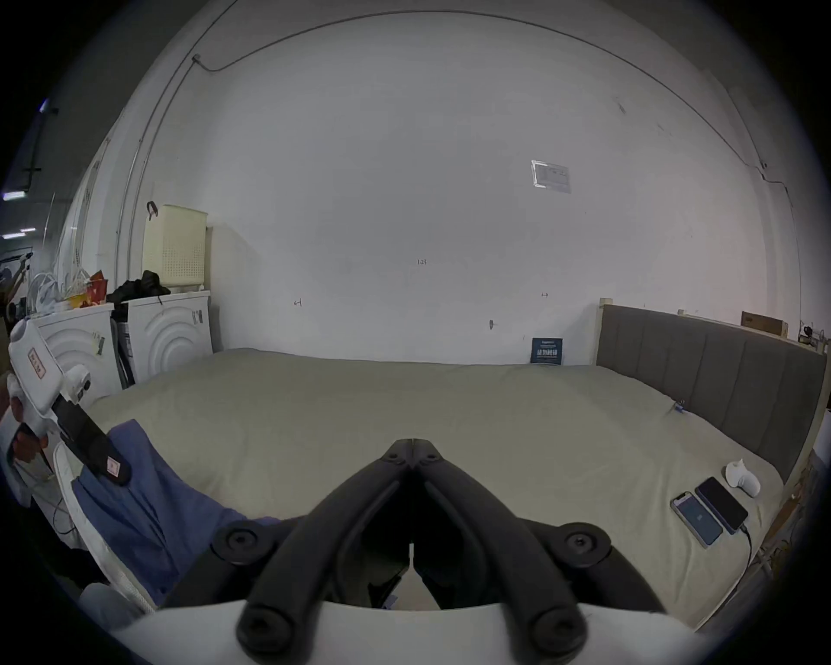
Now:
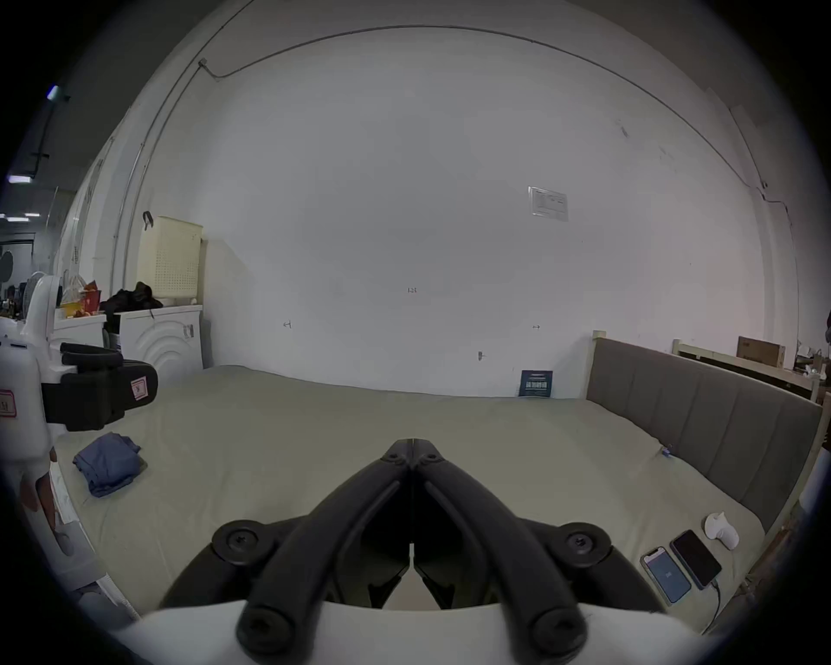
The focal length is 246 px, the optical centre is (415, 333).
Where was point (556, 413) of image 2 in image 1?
[568, 380]
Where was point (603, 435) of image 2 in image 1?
[616, 394]
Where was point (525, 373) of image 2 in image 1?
[535, 340]
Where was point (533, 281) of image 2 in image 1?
[539, 250]
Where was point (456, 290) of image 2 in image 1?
[465, 260]
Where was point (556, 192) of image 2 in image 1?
[557, 165]
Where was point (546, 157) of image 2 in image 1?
[546, 133]
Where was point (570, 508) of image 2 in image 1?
[594, 456]
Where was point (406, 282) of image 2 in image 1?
[415, 254]
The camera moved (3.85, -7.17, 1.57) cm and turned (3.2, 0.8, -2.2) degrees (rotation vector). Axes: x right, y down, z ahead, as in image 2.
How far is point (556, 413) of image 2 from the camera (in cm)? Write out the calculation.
Match in image 1: (568, 380)
Lens distortion: too large to triangulate
Depth by eye ≈ 85.7 cm
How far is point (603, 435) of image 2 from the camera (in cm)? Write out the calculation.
Match in image 1: (616, 394)
Lens distortion: too large to triangulate
Depth by eye ≈ 62.0 cm
